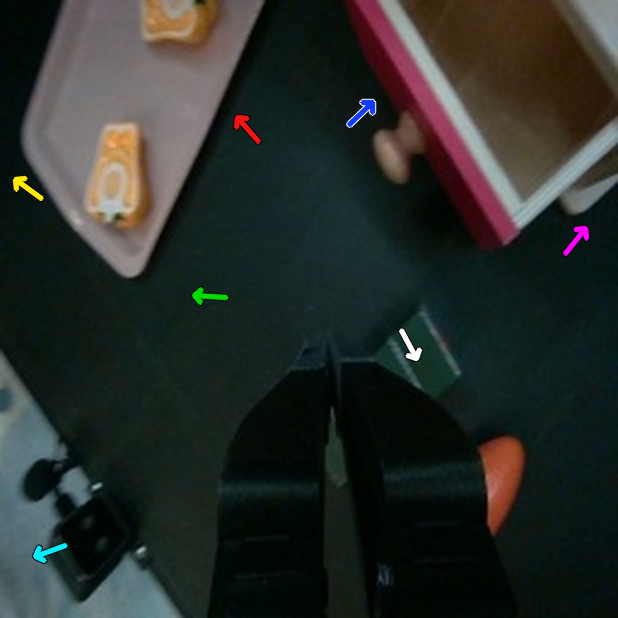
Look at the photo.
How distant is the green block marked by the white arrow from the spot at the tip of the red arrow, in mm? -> Around 177 millimetres
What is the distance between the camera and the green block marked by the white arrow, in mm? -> Around 219 millimetres
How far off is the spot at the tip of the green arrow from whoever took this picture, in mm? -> Around 291 millimetres
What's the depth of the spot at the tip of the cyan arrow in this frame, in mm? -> Around 363 millimetres
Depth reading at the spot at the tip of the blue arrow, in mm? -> Around 241 millimetres
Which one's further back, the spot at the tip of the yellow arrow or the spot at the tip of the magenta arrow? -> The spot at the tip of the yellow arrow
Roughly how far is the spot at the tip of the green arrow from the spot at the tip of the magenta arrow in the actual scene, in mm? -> Around 256 millimetres
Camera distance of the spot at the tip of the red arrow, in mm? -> Around 272 millimetres
